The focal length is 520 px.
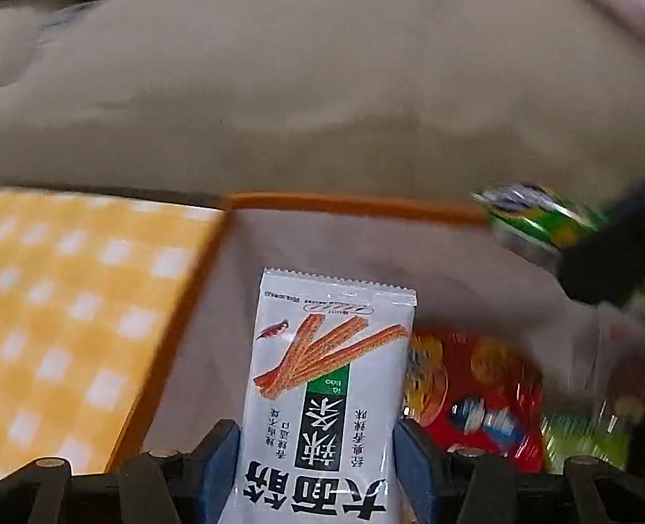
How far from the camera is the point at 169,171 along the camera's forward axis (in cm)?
67.2

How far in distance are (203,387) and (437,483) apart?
0.163m

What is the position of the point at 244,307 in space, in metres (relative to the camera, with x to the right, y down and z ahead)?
(-0.041, 0.023, 0.269)

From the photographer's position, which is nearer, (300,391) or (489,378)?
(300,391)

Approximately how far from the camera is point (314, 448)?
5.29 inches

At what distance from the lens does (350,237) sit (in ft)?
0.794

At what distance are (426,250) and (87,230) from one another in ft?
1.095

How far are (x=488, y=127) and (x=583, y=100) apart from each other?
3.83 inches

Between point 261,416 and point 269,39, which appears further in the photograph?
point 269,39

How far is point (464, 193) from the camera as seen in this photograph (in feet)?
1.695

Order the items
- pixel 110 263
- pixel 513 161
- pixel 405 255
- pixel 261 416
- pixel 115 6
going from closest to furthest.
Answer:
pixel 261 416 < pixel 405 255 < pixel 110 263 < pixel 513 161 < pixel 115 6

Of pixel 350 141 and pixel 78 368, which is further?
pixel 350 141

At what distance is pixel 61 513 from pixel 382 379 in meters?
0.095

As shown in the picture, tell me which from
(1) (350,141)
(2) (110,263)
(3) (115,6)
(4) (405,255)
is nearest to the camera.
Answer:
(4) (405,255)

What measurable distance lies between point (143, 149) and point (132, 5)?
0.290 m

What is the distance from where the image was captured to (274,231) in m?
0.256

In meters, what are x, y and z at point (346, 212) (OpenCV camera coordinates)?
(0.010, -0.022, 0.230)

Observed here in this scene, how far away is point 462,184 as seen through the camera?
51.0 centimetres

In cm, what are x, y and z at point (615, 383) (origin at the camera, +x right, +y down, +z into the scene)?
(14.9, 5.9, 22.6)

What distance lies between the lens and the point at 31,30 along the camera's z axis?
2.642 feet

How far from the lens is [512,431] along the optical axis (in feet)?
0.753

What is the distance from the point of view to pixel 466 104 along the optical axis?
46.7 centimetres

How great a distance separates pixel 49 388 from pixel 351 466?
0.307m
